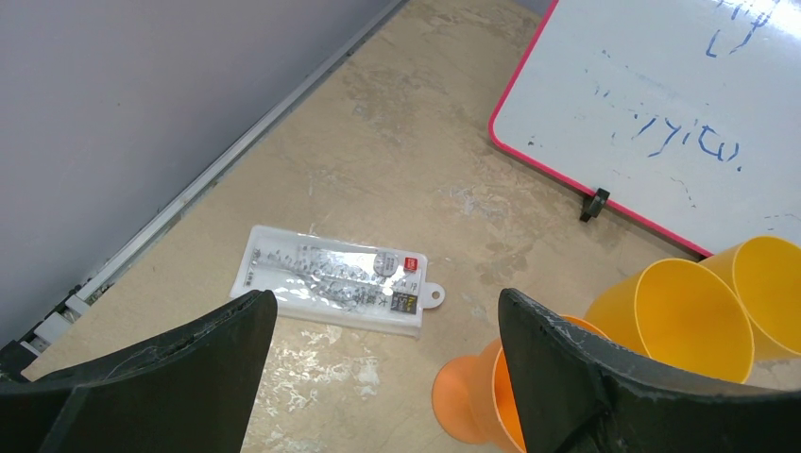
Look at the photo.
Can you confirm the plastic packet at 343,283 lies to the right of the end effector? no
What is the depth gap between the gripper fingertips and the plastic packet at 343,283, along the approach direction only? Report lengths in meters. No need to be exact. 0.14m
